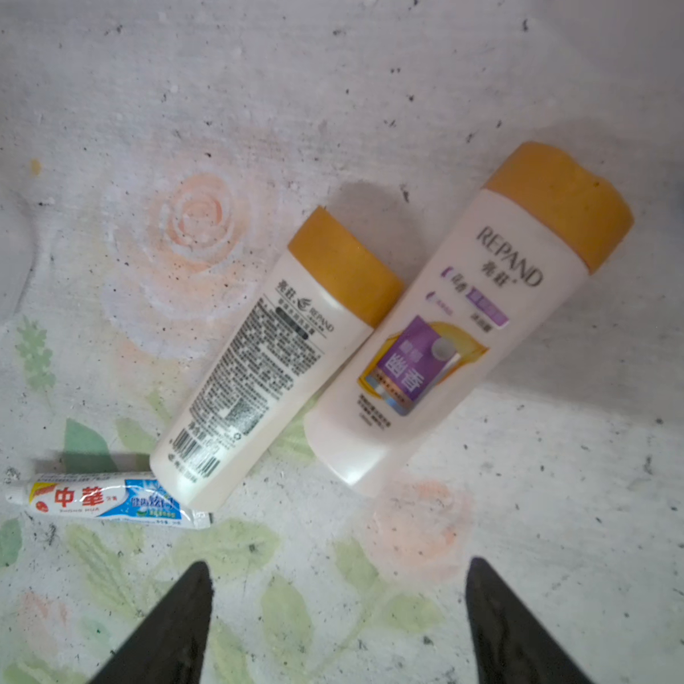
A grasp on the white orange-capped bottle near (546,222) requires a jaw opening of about 0.036 metres.
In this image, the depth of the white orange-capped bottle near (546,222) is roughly 0.112 metres.
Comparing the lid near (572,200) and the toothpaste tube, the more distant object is the toothpaste tube.
